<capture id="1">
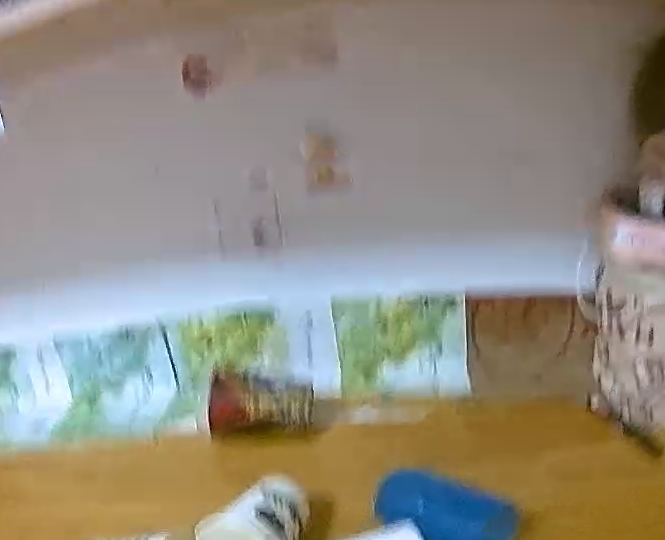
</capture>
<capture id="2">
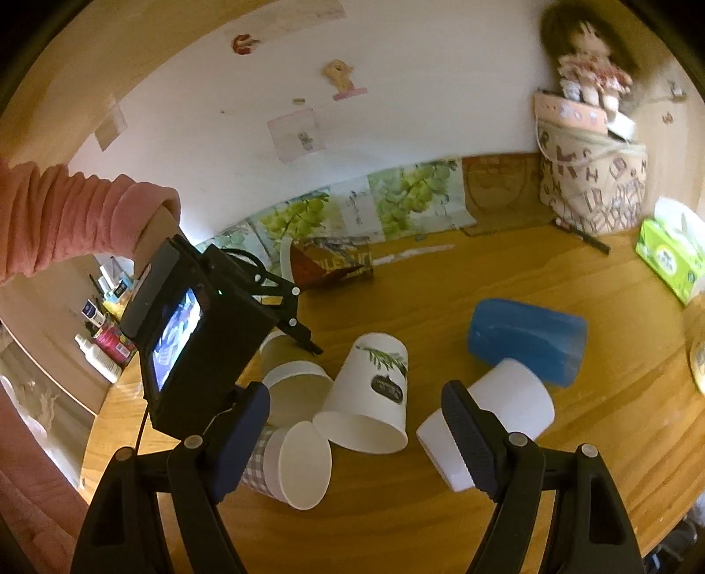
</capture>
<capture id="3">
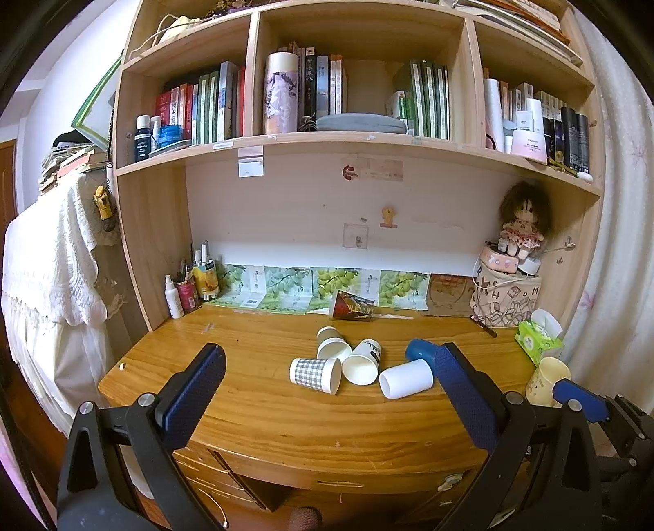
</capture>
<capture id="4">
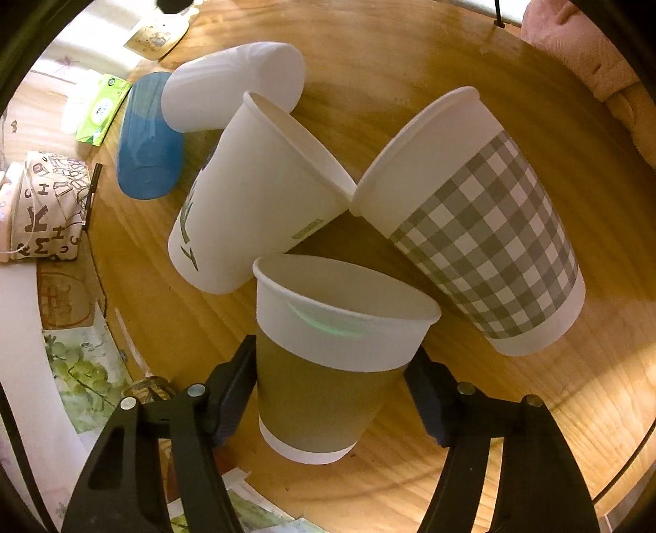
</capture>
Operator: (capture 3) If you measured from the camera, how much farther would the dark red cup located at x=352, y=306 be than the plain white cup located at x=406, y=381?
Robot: 0.231 meters
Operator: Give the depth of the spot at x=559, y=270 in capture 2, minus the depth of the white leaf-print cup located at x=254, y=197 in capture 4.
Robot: 0.200 meters
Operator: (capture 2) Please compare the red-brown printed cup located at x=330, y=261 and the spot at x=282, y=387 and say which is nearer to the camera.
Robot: the spot at x=282, y=387
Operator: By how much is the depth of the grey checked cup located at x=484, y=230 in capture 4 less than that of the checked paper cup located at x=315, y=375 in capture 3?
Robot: 0.363 meters
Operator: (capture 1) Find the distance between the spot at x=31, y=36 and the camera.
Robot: 0.413 meters
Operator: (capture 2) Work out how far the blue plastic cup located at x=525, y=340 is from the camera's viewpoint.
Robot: 0.179 meters
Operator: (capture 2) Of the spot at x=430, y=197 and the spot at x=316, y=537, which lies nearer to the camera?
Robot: the spot at x=316, y=537
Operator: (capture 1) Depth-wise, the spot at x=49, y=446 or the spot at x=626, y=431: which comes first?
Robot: the spot at x=626, y=431
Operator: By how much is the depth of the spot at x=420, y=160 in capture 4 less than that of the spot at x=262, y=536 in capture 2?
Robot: 0.110 meters
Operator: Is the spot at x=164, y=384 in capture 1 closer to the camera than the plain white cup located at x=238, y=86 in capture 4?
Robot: no
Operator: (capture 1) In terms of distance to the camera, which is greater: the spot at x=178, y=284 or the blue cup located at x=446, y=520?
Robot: the spot at x=178, y=284
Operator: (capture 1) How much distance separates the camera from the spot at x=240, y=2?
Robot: 0.611 meters
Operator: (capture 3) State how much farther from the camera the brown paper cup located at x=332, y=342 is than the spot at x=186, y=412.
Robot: 0.418 meters
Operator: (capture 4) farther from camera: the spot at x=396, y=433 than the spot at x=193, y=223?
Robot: yes
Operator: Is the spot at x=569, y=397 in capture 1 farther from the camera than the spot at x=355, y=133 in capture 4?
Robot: yes
